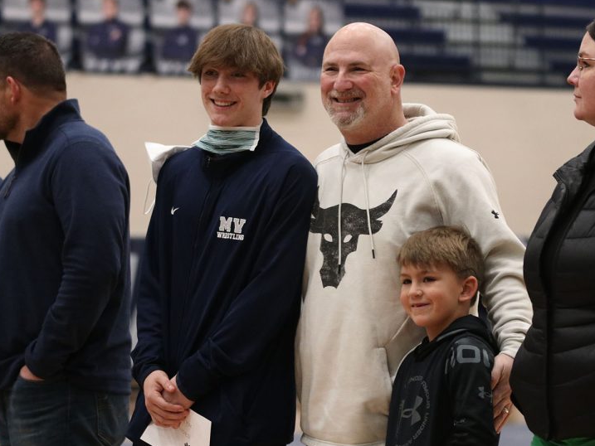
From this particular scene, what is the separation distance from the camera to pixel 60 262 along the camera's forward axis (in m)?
4.71

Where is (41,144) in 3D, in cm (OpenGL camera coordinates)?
(-72, 22, -497)

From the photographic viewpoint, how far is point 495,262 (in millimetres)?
4075

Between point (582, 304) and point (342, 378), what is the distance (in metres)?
0.77

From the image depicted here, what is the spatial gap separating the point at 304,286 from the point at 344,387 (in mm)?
368

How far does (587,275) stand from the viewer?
3378 mm

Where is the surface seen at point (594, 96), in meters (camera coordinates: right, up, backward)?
(0.60, 0.25, -3.54)

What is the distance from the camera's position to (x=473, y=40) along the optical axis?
1806cm

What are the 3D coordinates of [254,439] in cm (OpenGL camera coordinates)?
(-10, -50, -402)

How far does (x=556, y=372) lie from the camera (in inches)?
135

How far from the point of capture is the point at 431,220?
4.17 m

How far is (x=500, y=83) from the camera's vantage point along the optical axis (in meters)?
16.6

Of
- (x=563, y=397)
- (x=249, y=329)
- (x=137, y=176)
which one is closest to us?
(x=563, y=397)

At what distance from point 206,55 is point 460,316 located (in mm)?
937

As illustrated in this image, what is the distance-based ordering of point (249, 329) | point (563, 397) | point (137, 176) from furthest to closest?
point (137, 176) > point (249, 329) > point (563, 397)

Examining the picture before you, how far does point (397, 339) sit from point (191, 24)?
485 inches

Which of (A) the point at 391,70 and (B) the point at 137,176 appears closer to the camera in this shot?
(A) the point at 391,70

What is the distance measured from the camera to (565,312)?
3.46 metres

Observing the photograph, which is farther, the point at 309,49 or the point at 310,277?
the point at 309,49

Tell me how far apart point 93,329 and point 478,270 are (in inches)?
47.6

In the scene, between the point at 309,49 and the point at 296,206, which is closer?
the point at 296,206

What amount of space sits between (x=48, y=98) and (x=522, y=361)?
2.02 meters

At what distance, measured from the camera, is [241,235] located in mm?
4198
